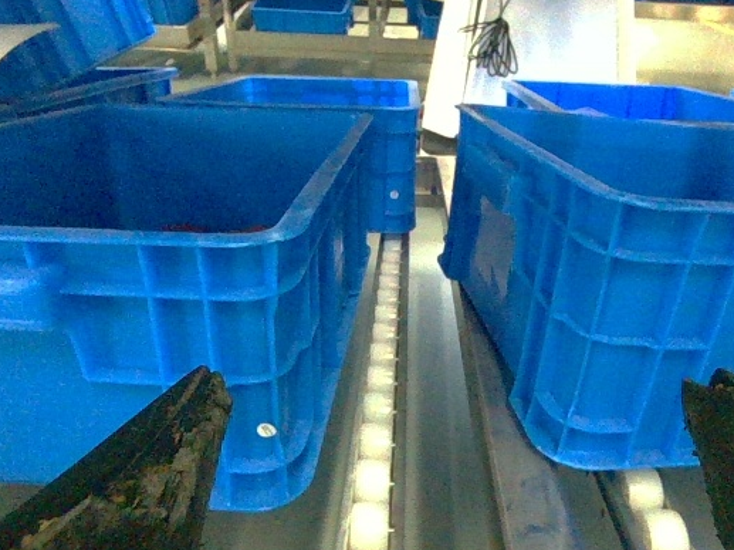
Query: I need the distance from the fingertips to the blue box at [628, 256].
(A) 20.4 cm
(B) 30.4 cm
Result: (A)
